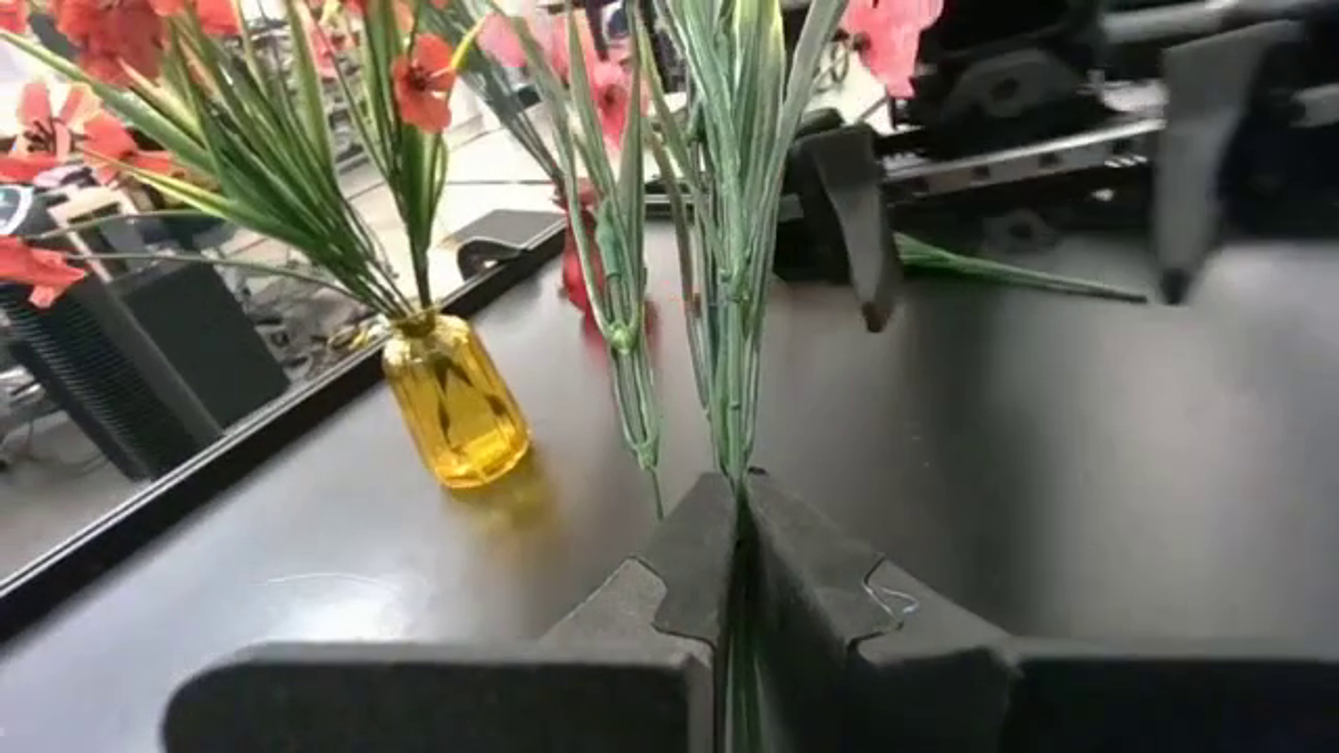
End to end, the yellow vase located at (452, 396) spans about 10.4 cm.
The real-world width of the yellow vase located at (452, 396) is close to 5.7 cm.
